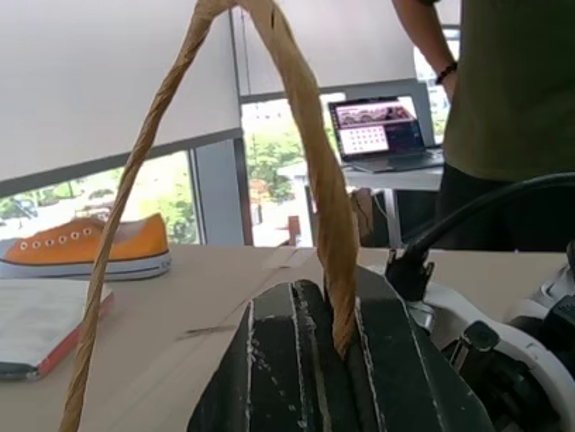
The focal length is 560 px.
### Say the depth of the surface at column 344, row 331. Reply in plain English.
The distance from the camera to the surface at column 344, row 331 comes out to 70 mm.

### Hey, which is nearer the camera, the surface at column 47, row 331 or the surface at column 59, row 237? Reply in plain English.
Of the two, the surface at column 47, row 331 and the surface at column 59, row 237, the one nearest the camera is the surface at column 47, row 331.

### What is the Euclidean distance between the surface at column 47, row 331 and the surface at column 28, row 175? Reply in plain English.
Straight-line distance, the surface at column 47, row 331 to the surface at column 28, row 175: 576 mm.

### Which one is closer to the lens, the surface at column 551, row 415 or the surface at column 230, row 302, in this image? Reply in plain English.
Looking at the surface at column 551, row 415 and the surface at column 230, row 302, what sits nearer the lens is the surface at column 551, row 415.

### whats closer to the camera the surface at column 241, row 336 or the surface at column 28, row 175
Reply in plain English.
Of the surface at column 28, row 175 and the surface at column 241, row 336, the one nearer the lens is the surface at column 241, row 336.

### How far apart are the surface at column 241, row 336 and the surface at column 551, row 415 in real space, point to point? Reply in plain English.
The actual distance between the surface at column 241, row 336 and the surface at column 551, row 415 is close to 234 mm.

